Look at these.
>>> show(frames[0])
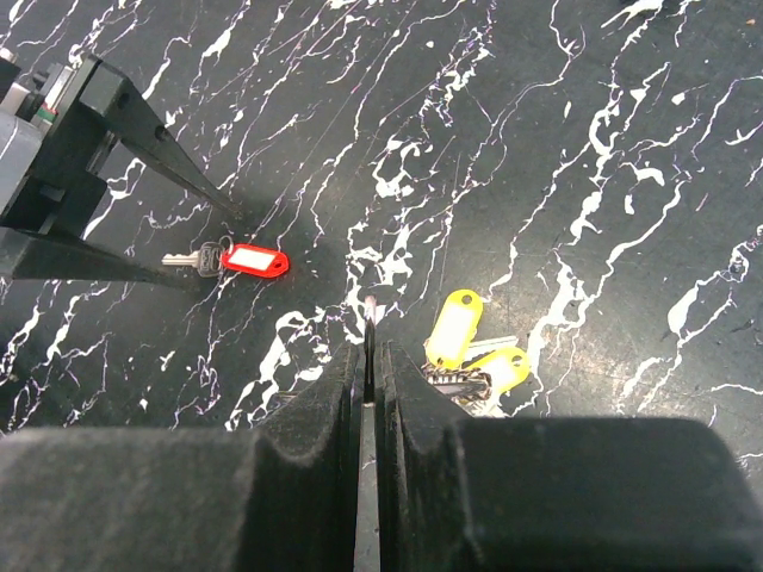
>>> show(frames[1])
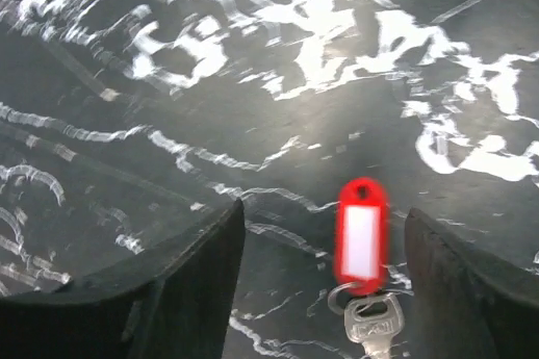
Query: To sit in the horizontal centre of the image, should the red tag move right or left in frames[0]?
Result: right
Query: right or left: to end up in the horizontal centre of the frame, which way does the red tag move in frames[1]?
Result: left
